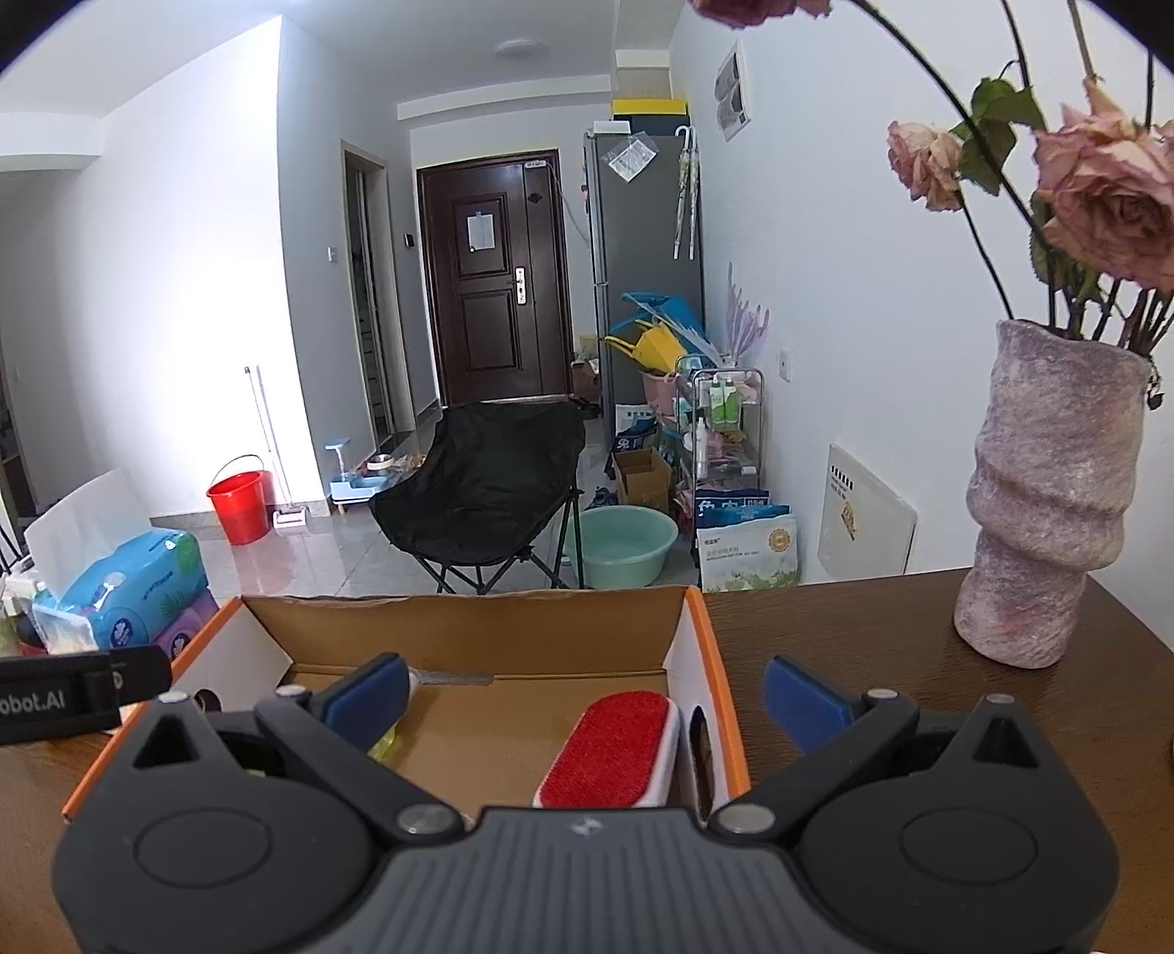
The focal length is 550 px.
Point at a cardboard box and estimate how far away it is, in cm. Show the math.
Location: (646, 475)
Opposite edges: (618, 481), (671, 481)
Size in pixels = 671 - 618 = 53 px
Physical size: about 20.6 cm
Depth = focal length * physical size / size in pixels = 550 * 20.6 / 53 = 213.8 cm
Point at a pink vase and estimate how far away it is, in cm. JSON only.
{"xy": [1054, 481], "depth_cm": 24.5}
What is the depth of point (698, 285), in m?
2.56
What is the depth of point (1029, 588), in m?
0.29
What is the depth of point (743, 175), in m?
1.63
